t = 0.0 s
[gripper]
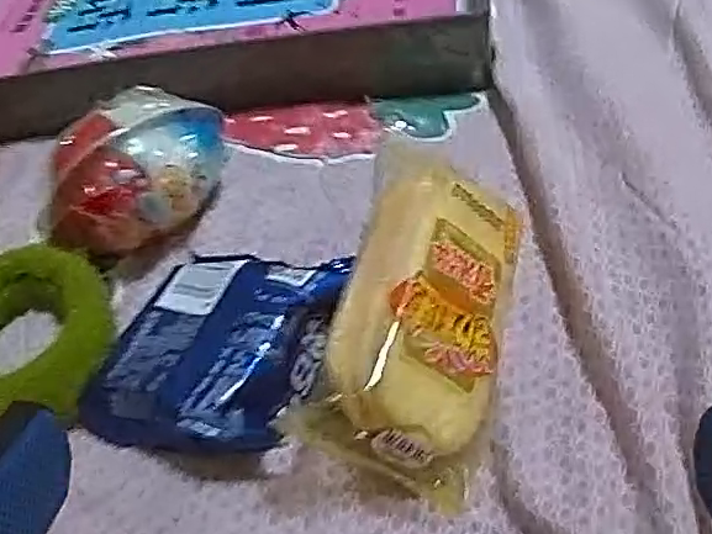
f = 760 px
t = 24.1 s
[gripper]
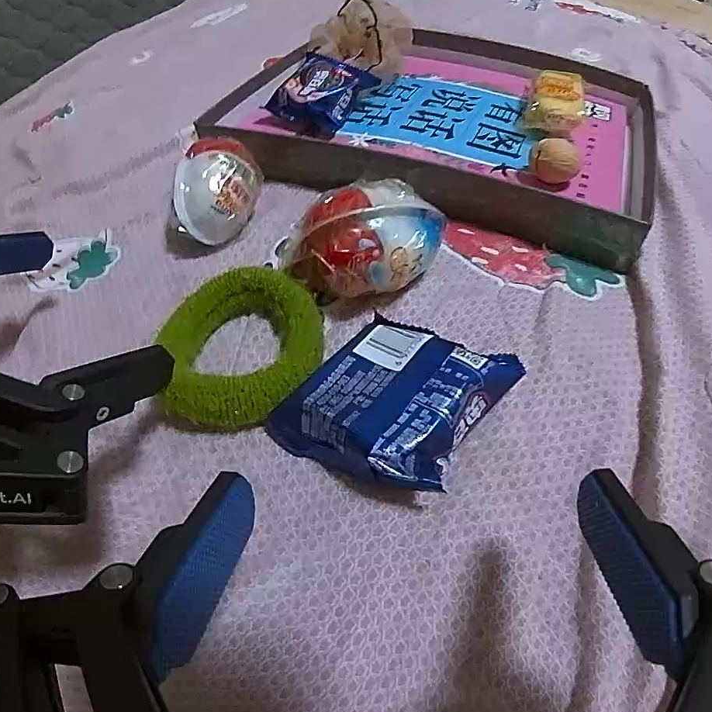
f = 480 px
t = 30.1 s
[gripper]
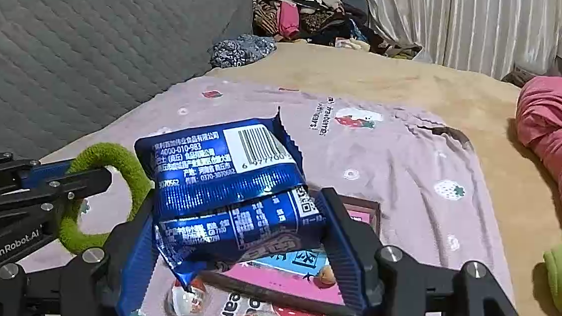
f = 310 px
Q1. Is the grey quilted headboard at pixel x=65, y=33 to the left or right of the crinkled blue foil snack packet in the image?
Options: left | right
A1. left

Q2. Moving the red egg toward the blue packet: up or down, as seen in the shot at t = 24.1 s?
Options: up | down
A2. down

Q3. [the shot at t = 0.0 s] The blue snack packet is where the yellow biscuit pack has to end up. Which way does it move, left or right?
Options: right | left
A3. left

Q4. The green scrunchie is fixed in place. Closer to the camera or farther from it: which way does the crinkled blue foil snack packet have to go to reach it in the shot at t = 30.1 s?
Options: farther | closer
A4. farther

